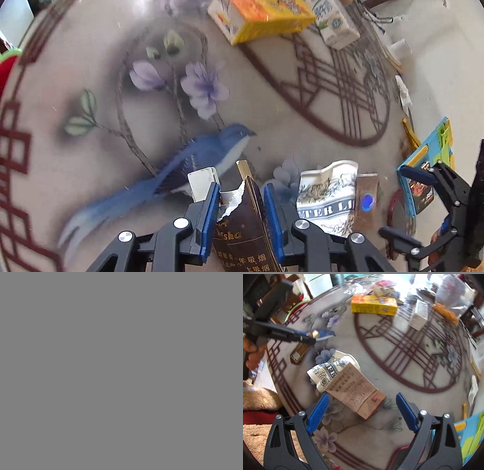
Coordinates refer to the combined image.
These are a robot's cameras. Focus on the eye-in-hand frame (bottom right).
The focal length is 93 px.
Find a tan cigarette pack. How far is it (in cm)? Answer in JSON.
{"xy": [357, 393], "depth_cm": 14.2}
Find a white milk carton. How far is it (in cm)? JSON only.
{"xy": [418, 317], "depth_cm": 18.2}
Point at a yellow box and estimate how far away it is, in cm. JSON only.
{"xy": [374, 305], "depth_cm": 20.9}
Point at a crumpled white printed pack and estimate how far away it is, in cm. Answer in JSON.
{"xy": [327, 370], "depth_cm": 14.3}
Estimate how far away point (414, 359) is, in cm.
19.6
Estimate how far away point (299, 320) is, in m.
0.251
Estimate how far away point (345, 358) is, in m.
0.158
